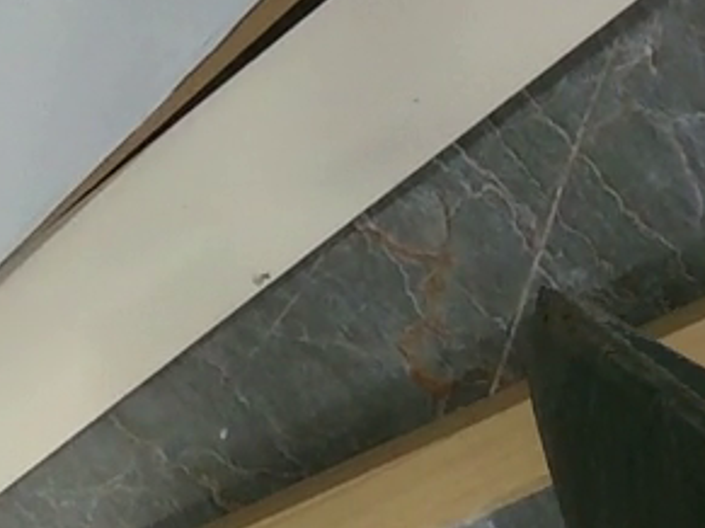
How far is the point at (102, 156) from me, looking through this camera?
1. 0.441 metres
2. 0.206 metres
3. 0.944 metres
2.
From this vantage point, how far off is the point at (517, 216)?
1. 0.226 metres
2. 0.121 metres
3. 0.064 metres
1.
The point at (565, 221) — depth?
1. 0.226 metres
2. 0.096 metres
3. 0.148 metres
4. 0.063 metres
1.
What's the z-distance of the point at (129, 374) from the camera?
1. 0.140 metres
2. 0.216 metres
2.
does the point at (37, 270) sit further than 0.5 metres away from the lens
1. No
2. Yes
1.
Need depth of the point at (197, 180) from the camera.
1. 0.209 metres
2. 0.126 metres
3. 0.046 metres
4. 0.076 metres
1.
